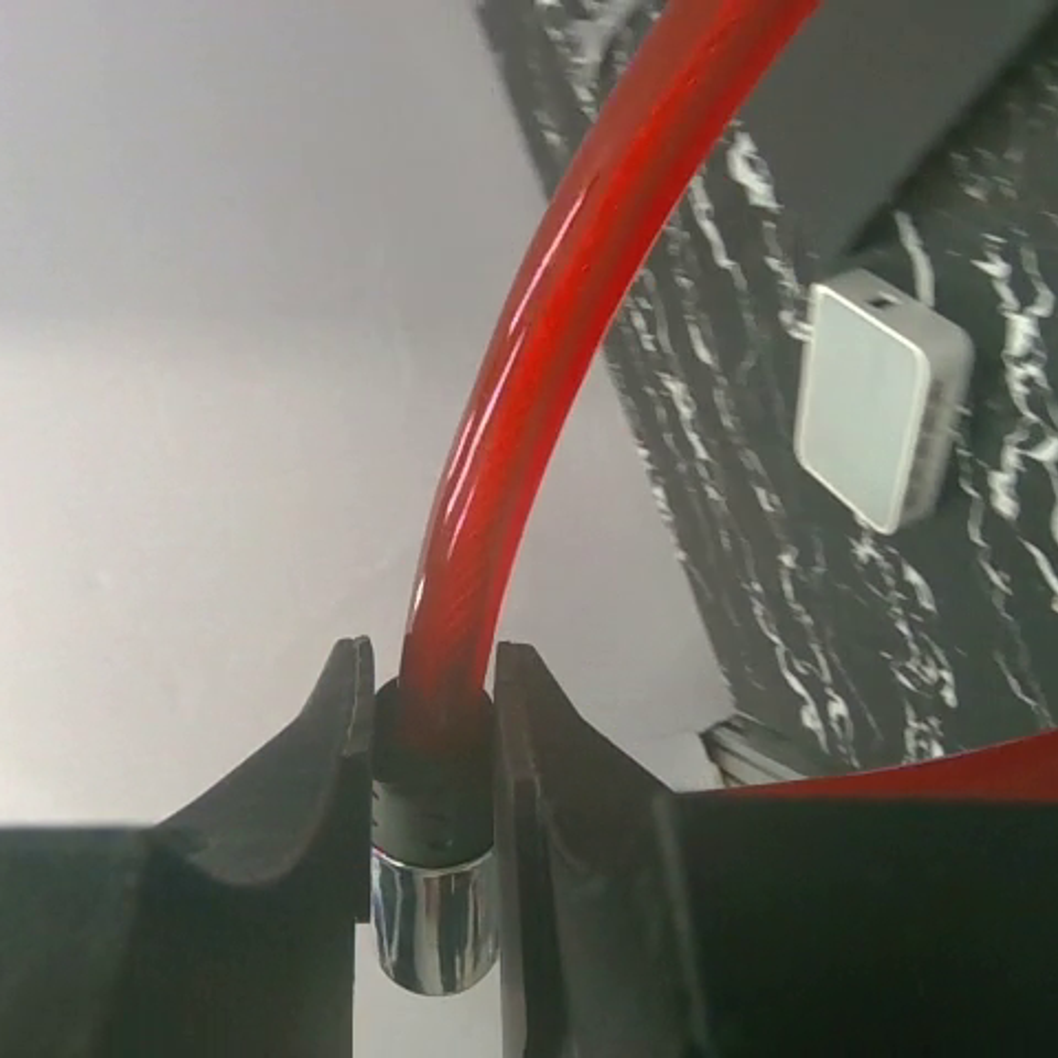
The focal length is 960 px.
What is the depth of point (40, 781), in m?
0.72
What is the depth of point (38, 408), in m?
0.70
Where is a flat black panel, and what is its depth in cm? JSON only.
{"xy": [873, 93], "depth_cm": 33.8}
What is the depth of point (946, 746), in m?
0.50
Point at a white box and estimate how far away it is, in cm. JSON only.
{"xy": [878, 397], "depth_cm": 40.5}
